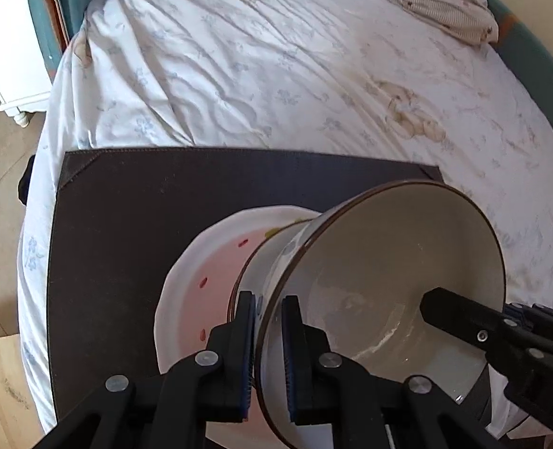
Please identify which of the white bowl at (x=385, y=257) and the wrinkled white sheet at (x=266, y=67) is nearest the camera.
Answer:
The white bowl.
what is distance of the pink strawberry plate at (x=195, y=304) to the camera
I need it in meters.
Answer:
That's 0.203m.
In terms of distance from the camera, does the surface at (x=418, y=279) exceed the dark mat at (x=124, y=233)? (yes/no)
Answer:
No
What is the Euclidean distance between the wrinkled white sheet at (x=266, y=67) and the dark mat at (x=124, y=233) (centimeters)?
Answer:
They're about 29.2cm apart.
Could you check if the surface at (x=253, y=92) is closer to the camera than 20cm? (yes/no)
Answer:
No
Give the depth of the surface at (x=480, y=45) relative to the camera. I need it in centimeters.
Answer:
Close to 75.1cm.
